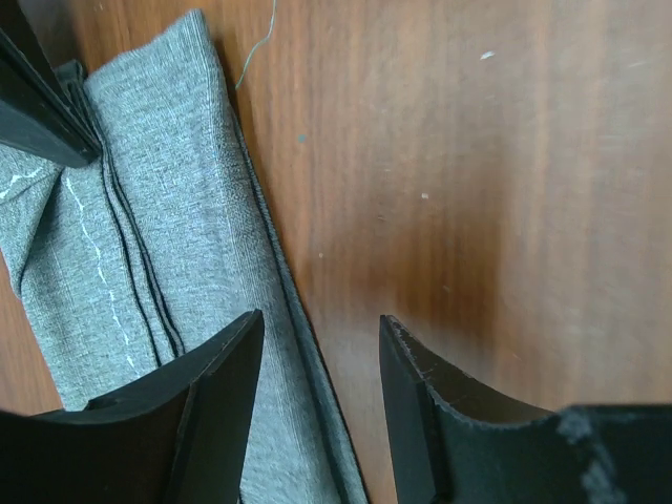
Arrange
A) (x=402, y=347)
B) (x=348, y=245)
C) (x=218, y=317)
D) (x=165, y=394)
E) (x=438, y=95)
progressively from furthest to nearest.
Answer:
(x=218, y=317) → (x=348, y=245) → (x=438, y=95) → (x=402, y=347) → (x=165, y=394)

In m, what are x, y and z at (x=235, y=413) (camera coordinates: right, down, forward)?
(-0.028, 0.042, 0.107)

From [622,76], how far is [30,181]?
0.805 ft

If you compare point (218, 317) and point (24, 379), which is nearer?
point (218, 317)

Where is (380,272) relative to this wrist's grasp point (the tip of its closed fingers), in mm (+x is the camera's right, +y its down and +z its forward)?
(23, -18, 13)

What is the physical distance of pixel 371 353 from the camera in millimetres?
170

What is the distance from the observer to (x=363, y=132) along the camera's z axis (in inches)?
5.99

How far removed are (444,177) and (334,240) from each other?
4.9 cm

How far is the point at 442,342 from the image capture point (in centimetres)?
15.8

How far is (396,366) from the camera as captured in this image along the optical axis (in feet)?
0.334

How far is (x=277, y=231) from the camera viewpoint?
17.4 cm

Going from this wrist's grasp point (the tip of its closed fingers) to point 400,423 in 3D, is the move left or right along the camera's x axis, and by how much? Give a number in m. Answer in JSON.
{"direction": "right", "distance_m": 0.022}

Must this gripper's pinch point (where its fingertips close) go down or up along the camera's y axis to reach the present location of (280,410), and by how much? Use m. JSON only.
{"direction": "down", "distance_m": 0.042}

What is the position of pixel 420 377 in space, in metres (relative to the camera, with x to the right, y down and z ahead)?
(0.017, 0.026, 0.088)

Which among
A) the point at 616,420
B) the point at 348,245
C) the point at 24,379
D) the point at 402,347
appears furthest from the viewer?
the point at 24,379

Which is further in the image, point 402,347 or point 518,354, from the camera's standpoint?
point 518,354

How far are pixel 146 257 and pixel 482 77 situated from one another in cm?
16.6

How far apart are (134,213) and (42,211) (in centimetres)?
5.4

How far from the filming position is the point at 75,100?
0.603 feet

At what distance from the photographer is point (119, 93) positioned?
17.9cm

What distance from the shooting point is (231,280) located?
17.4 cm

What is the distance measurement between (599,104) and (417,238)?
71mm

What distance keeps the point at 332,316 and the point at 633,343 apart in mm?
108

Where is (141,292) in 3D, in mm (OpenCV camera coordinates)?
(-99, 18, 200)

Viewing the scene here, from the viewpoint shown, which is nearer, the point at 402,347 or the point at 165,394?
the point at 165,394

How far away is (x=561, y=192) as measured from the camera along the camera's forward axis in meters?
0.133

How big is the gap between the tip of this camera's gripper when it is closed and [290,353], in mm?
33
